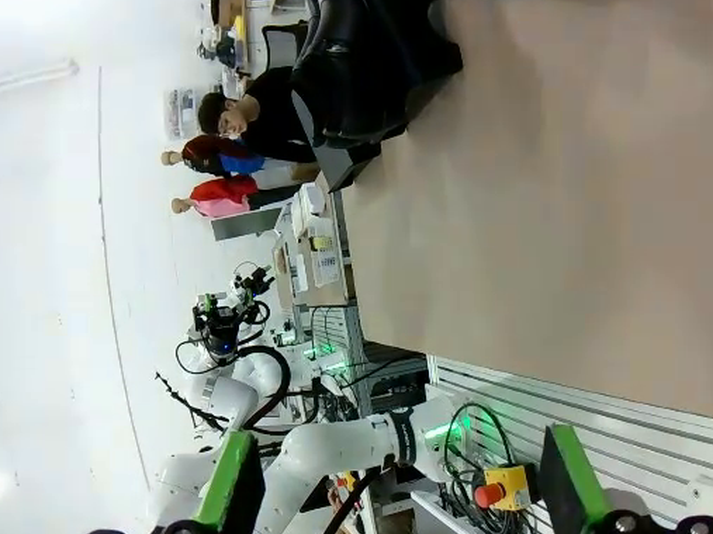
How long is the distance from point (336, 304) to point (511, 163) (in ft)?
5.762

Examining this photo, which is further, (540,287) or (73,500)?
(73,500)

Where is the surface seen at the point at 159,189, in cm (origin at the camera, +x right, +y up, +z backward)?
(-187.5, 75.8, -458.5)

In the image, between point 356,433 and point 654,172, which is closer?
point 654,172

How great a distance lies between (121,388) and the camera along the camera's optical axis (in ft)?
13.733

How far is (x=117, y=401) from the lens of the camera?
4.149 metres

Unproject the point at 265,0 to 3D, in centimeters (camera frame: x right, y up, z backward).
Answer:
(-114.5, 327.5, -562.1)

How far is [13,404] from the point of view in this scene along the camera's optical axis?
12.574 ft

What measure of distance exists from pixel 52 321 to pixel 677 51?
15.959 feet

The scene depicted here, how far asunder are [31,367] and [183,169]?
2.367 metres

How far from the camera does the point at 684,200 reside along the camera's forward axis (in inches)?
12.37

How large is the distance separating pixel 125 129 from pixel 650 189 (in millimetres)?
5074

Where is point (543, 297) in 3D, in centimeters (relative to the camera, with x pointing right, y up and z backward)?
(19.6, -3.0, -51.1)

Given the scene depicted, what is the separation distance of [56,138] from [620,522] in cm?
533.3

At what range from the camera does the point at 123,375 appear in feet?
13.802

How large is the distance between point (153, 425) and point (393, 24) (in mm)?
4440

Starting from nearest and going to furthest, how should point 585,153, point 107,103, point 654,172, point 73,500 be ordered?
point 654,172 → point 585,153 → point 73,500 → point 107,103

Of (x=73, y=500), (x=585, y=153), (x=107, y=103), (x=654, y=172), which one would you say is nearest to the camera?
(x=654, y=172)

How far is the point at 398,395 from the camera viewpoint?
2.302m

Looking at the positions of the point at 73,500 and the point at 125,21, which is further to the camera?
the point at 125,21

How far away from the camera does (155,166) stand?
181.65 inches

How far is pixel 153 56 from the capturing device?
480.0 cm

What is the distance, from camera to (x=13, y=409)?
3821 millimetres
